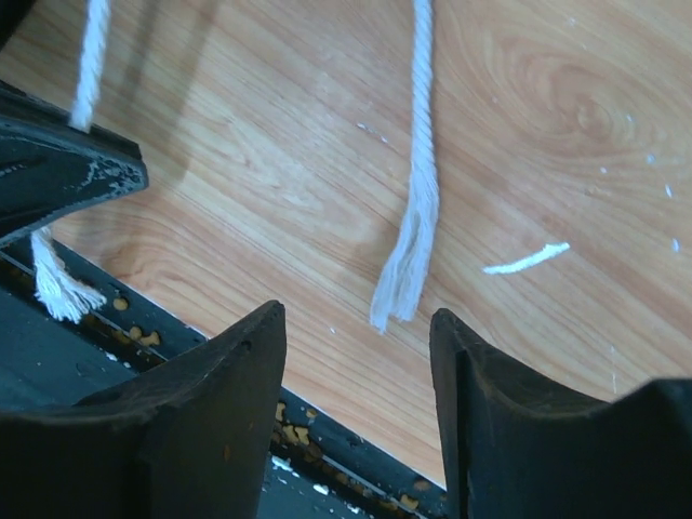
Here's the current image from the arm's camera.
camera to the spot at (x=443, y=196) distance pls
=> Somewhere near 7.0 inches.
For this image, determine the depth of the spot at (x=227, y=340).
=> 4.3 inches or so.
I need to know: is the spot at (x=228, y=331) over 3 inches from the camera?
=> yes
From this vantage point, how far off is the spot at (x=200, y=381)?
=> It's roughly 3.4 inches from the lens.
What's the distance to the spot at (x=547, y=346) from the camera position?
=> I'd estimate 7.3 inches.
